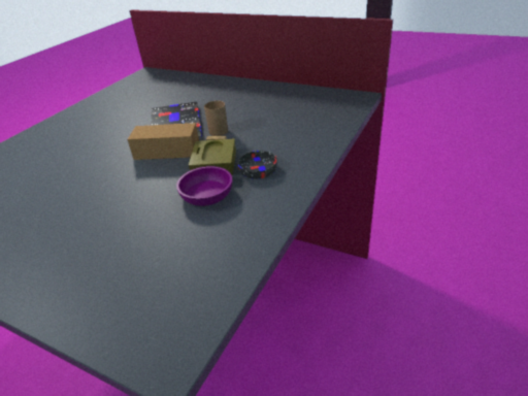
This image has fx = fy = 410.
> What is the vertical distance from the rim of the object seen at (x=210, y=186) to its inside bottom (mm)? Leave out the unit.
34
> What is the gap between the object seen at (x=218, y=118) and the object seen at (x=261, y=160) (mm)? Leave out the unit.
189
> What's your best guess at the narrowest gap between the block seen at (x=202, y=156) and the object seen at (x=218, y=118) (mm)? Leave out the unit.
99
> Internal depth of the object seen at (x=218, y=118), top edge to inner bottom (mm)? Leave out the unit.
91
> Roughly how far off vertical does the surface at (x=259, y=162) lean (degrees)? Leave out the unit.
89
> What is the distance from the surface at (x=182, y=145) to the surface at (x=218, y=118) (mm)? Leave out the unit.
159
